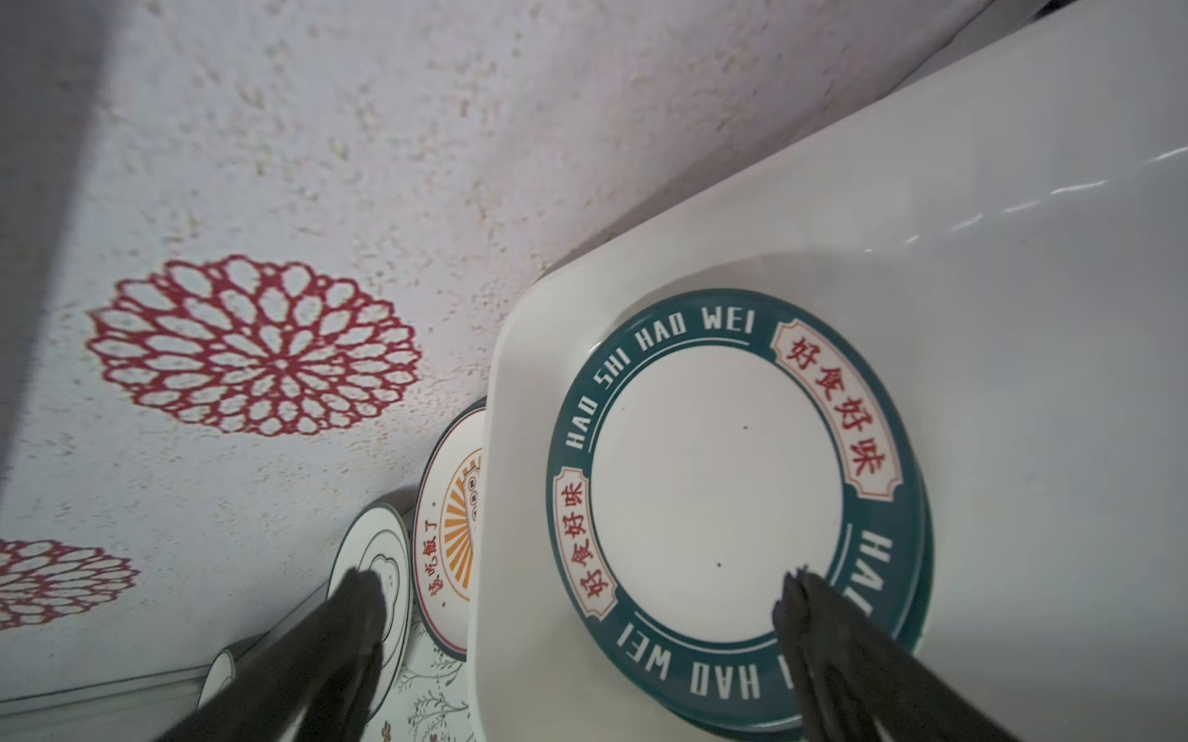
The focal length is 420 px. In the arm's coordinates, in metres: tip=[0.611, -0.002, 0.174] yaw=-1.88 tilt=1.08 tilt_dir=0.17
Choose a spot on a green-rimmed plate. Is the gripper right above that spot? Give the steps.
Green-rimmed plate: at (712, 501)
Where the gripper would land: (775, 579)
Offset right in the image: about -0.024 m
Offset up in the image: about 0.033 m
Image right, in the arm's axes = (cos(yaw), sin(yaw)) = (cos(-1.88), sin(-1.88)) = (-0.304, -0.953)
Image up, in the arm's axes = (-sin(yaw), cos(yaw)) = (0.953, -0.304)
Move = offset right * image right + offset up * image up = -0.024 * (-0.304, -0.953) + 0.033 * (0.953, -0.304) = (0.039, 0.013) m
Target = tip + move = (0.611, -0.002) + (0.039, 0.013) = (0.650, 0.011) m
Length of the move = sqrt(0.039^2 + 0.013^2) = 0.041 m
Lined up (within 0.02 m)? 0.041 >= 0.02, so no
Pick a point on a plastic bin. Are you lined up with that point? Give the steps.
Plastic bin: at (964, 226)
Where the gripper would land: (775, 579)
Offset right in the image: about 0.103 m
Offset up in the image: about 0.131 m
Image right, in the arm's axes = (cos(yaw), sin(yaw)) = (cos(-1.88), sin(-1.88)) = (-0.304, -0.953)
Image up, in the arm's axes = (-sin(yaw), cos(yaw)) = (0.953, -0.304)
Move = offset right * image right + offset up * image up = 0.103 * (-0.304, -0.953) + 0.131 * (0.953, -0.304) = (0.094, -0.138) m
Target = tip + move = (0.611, -0.002) + (0.094, -0.138) = (0.705, -0.140) m
Length of the move = sqrt(0.094^2 + (-0.138)^2) = 0.167 m
Lined up (within 0.02 m)? 0.167 >= 0.02, so no
